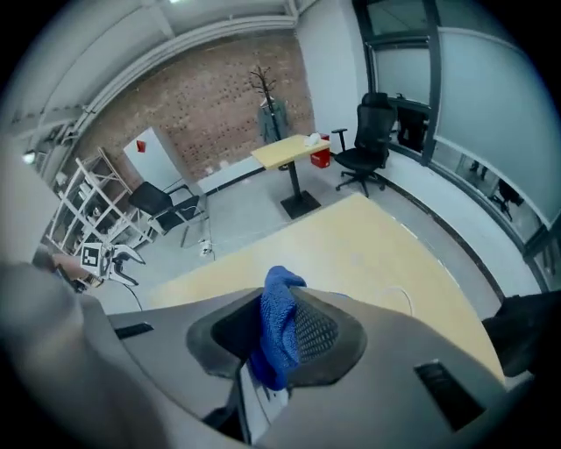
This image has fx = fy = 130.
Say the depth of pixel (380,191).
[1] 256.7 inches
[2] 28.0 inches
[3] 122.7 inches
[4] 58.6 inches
[4]
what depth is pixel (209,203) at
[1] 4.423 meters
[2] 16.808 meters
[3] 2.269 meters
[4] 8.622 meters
[3]
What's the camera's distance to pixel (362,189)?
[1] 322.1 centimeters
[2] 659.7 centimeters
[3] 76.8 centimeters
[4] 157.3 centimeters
[4]
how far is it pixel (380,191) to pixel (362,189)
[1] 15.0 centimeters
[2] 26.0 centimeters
[2]
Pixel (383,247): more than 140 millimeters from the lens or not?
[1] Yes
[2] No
[1]
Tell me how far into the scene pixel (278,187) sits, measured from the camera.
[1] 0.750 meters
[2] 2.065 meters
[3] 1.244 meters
[2]
